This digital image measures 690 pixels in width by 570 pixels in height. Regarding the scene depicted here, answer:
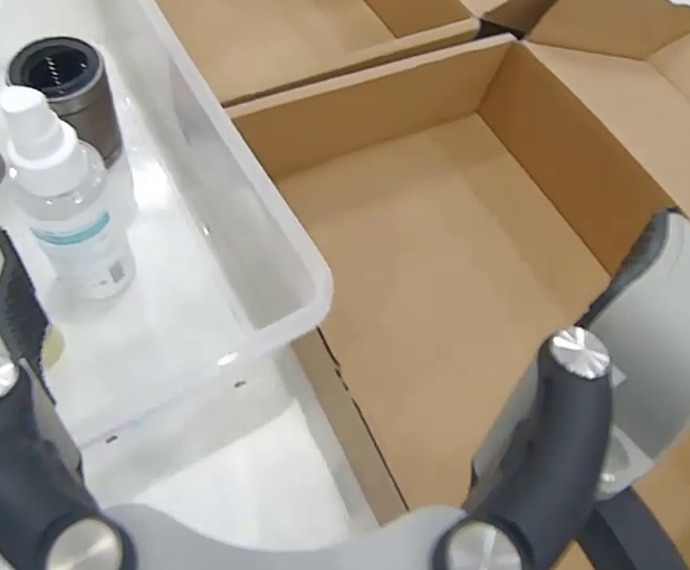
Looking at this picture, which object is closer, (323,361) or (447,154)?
(323,361)

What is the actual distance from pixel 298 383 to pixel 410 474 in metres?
0.071

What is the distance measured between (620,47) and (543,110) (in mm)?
143

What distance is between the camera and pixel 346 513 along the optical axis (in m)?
0.275

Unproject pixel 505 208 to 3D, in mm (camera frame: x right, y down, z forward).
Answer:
(105, -51, 361)

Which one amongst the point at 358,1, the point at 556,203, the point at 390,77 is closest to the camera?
the point at 390,77

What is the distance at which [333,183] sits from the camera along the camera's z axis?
34.6 cm

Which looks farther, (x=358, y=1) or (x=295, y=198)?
(x=358, y=1)

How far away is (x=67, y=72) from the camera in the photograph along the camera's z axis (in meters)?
0.285

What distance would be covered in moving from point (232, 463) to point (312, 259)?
12.2 cm

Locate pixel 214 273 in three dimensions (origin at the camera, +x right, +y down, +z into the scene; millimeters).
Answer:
(-78, -6, 309)

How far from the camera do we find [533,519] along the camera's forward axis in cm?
7.3

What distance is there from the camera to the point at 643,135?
1.120 feet

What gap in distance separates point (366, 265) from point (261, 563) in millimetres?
267

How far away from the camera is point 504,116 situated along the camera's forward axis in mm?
373

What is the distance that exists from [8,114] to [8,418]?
141 mm

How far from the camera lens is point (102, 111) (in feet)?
0.935

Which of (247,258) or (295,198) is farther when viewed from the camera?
(295,198)

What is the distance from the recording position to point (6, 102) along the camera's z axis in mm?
171

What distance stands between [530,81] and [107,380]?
315 millimetres

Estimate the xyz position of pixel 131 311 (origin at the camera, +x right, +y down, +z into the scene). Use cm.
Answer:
(-12.0, 1.5, 29.3)

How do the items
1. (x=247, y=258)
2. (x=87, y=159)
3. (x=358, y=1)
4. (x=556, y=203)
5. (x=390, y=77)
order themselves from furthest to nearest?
(x=358, y=1) > (x=556, y=203) > (x=390, y=77) > (x=247, y=258) > (x=87, y=159)

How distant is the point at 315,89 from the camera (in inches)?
11.45
